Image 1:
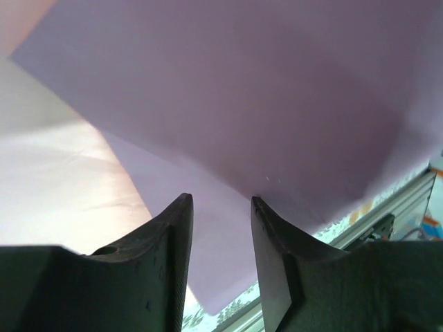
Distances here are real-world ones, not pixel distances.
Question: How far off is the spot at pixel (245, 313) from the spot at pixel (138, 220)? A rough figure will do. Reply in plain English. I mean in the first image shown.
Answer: The distance from the spot at pixel (138, 220) to the spot at pixel (245, 313) is 23 cm.

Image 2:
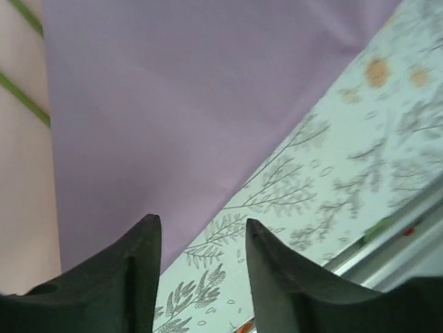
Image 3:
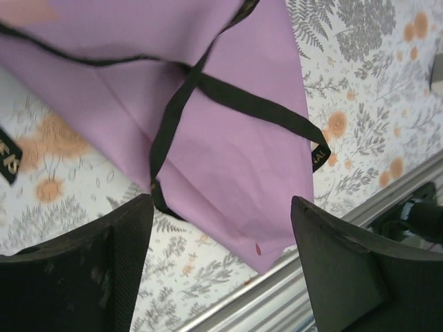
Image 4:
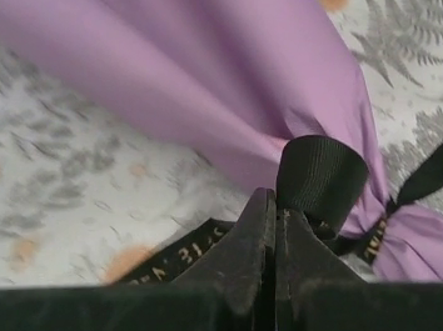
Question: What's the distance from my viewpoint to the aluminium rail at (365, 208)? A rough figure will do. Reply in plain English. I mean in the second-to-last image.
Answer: The depth of the aluminium rail at (365, 208) is 46 cm.

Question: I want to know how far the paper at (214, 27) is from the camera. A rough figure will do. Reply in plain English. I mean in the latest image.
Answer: The estimated depth of the paper at (214, 27) from the camera is 35 cm.

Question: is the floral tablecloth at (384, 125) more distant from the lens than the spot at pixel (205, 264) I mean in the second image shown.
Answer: yes

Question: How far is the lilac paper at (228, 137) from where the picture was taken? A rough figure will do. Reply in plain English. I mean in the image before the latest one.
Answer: Looking through the camera, the lilac paper at (228, 137) is about 29 cm away.

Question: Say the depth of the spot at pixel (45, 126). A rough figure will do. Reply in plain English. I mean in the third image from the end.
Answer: The spot at pixel (45, 126) appears at a camera distance of 21 cm.

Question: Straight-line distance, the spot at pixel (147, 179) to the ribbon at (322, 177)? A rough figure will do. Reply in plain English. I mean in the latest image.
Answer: The distance from the spot at pixel (147, 179) to the ribbon at (322, 177) is 24 cm.

